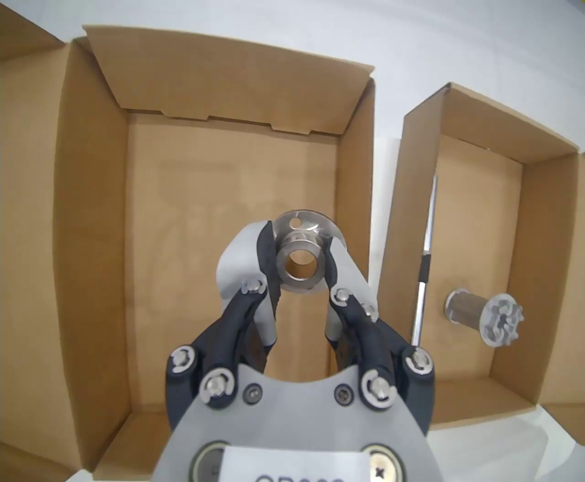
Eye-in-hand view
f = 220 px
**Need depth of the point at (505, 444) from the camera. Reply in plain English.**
Looking through the camera, the point at (505, 444) is about 312 mm away.

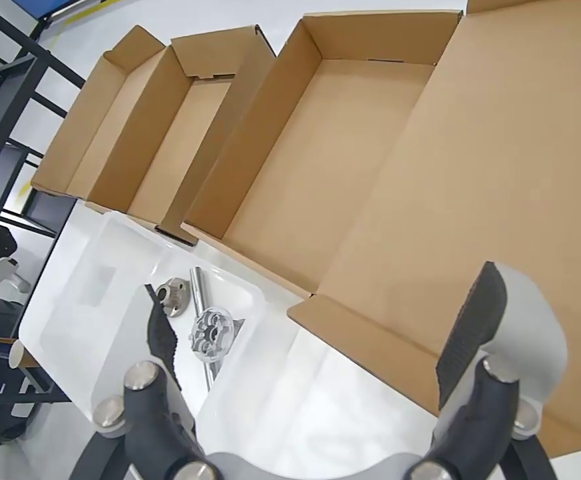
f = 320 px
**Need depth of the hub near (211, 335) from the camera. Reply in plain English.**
Looking through the camera, the hub near (211, 335) is about 345 mm away.

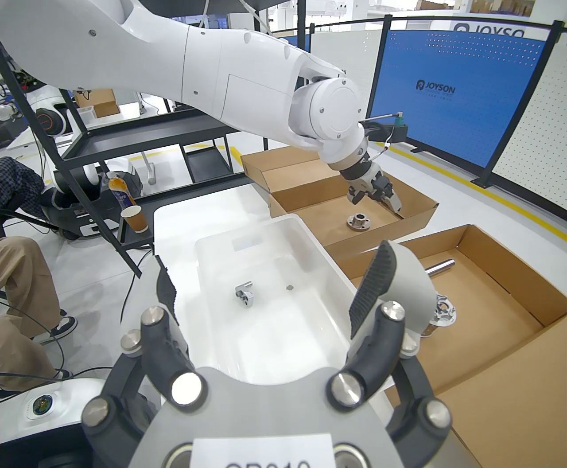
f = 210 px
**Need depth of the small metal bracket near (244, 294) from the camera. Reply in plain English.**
Looking through the camera, the small metal bracket near (244, 294) is about 362 mm away.

